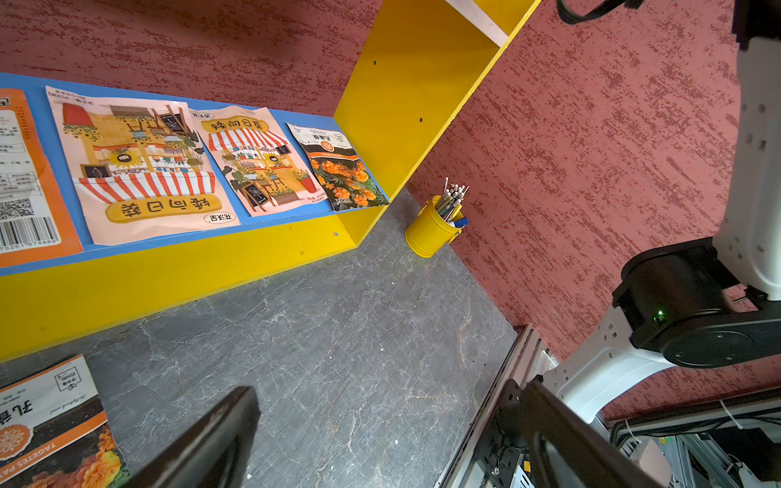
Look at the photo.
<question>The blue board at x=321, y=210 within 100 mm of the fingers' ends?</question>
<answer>no</answer>
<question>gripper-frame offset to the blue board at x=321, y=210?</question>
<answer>left: 91 mm, then down: 47 mm, then forward: 294 mm</answer>
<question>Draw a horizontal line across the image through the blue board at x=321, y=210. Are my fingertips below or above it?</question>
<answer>below</answer>
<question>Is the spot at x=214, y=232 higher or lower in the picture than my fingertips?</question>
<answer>higher</answer>
